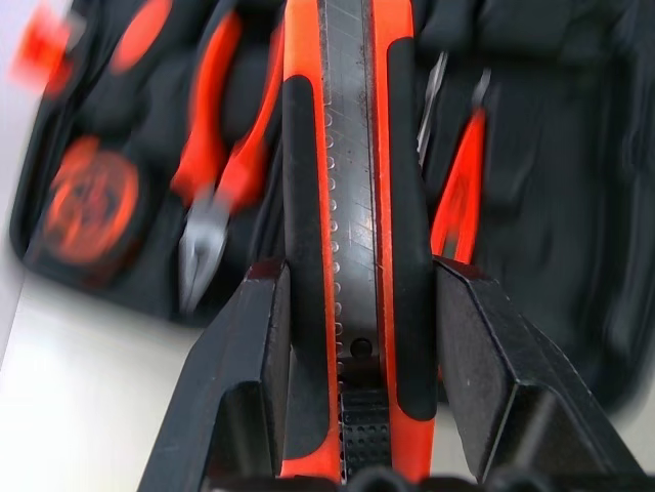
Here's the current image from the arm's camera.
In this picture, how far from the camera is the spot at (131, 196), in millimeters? Its depth is about 187 millimeters.
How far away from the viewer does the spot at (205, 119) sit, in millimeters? Roughly 187 millimeters.
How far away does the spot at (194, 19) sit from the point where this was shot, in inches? Around 7.9 inches.
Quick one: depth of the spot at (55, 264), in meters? Close to 0.188 meters.
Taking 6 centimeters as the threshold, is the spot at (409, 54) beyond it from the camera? Yes
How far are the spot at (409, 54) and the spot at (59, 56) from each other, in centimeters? 20.3 centimeters or so.
